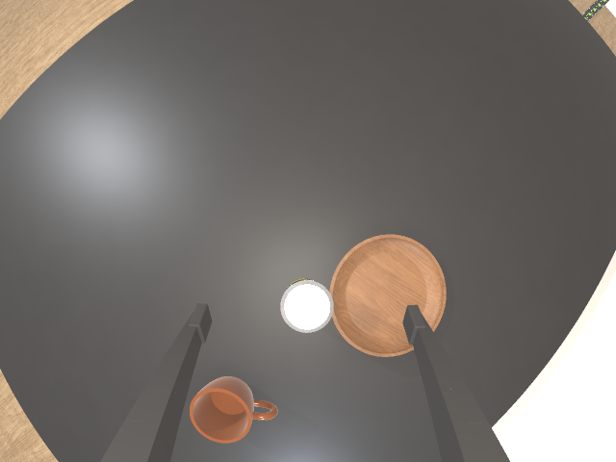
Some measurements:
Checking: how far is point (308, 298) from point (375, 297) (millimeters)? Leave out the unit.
165
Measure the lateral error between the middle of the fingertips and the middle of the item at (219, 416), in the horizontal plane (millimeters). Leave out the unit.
195
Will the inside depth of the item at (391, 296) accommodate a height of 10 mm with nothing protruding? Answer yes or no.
Yes
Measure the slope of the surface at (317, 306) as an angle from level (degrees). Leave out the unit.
0
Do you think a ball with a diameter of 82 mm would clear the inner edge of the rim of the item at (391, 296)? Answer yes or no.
Yes
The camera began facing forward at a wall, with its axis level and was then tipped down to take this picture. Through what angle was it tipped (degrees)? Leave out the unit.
82
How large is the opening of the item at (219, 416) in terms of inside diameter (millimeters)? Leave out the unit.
72
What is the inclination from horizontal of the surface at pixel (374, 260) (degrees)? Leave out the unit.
1
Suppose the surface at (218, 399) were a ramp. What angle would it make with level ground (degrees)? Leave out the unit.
1
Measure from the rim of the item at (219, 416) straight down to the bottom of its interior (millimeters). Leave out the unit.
69
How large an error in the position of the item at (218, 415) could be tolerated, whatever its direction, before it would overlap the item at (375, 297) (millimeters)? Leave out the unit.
134
